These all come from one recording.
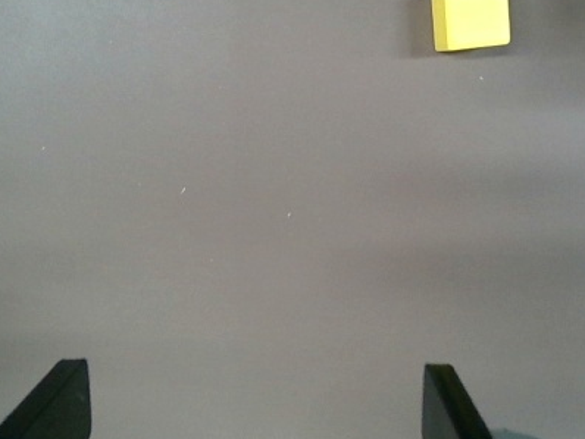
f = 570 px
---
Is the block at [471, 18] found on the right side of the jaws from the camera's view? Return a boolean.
True
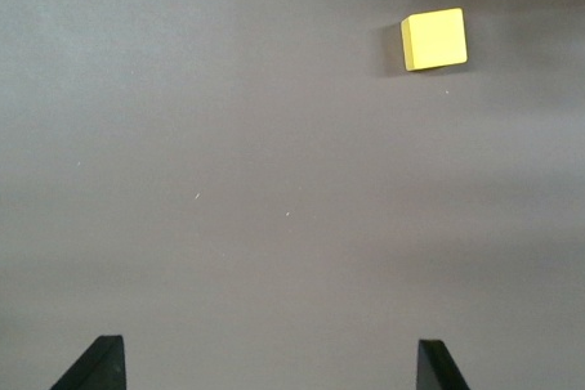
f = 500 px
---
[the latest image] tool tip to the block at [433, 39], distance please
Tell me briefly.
The fingertips are 36.9 cm from the block at [433, 39].
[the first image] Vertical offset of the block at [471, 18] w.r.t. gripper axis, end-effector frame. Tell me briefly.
Move 14.6 cm up.
